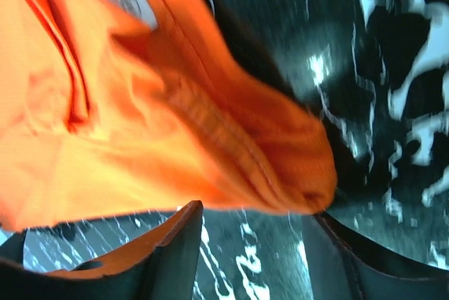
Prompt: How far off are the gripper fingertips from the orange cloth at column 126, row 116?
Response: roughly 0.083 m

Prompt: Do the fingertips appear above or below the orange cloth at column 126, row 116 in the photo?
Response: below

